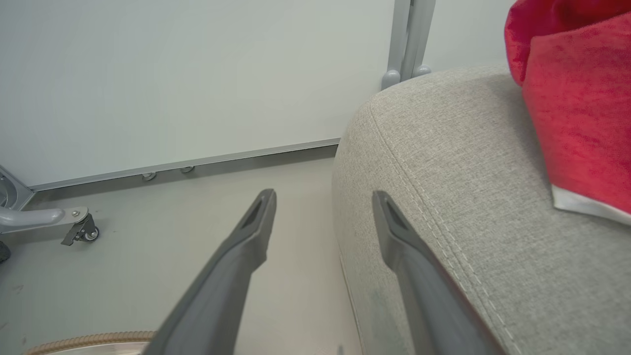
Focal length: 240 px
The distance between the lens and the white wall at 196,74 is 18.4 in.
The distance between the lens and the caster leg at 74,227 is 20.5 in.
The distance between the lens and the grey seat at 468,197 is 5.9 in.
The distance between the lens and the surface at 168,39 is 16.4 in.
The distance between the lens and the surface at 124,289 is 18.5 in.
